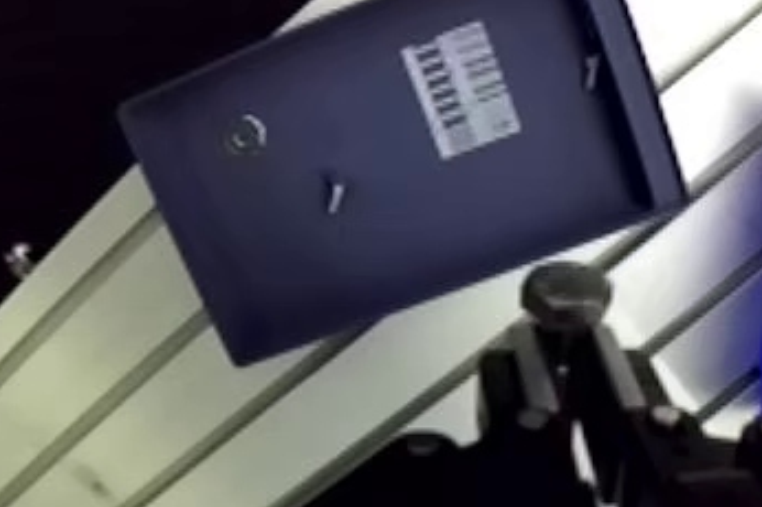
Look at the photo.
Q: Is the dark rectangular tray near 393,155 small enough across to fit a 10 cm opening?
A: Nope
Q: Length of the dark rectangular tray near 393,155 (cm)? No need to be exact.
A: 21 cm
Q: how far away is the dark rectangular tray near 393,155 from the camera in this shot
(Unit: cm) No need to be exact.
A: 36 cm
